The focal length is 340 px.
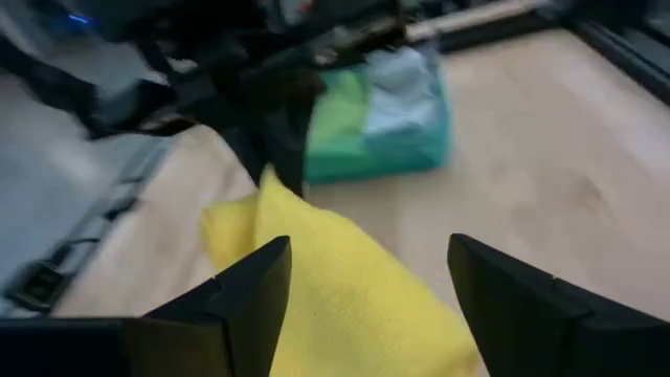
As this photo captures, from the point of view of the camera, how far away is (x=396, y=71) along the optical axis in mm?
453

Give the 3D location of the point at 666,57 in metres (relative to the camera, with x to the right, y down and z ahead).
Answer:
(0.397, -0.159, 0.403)

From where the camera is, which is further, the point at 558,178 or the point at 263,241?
the point at 558,178

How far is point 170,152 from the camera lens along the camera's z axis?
0.64 metres

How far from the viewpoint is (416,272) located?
0.31 m

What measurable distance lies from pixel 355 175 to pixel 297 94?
23.2 centimetres

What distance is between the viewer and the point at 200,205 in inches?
18.91

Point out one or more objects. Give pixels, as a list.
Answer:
- yellow cloth [345, 298]

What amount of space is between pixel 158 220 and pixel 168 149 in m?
0.22

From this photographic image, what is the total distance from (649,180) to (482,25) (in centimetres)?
42.6

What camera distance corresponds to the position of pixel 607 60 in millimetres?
456

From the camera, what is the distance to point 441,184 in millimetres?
378

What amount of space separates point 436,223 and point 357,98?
23.8 centimetres

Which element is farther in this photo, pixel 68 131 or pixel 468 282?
pixel 68 131

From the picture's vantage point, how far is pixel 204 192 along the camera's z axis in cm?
50.2

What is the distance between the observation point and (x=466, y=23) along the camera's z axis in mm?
644

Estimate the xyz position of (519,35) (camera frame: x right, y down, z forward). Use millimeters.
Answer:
(318, -266, 575)

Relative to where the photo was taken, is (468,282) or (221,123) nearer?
(468,282)
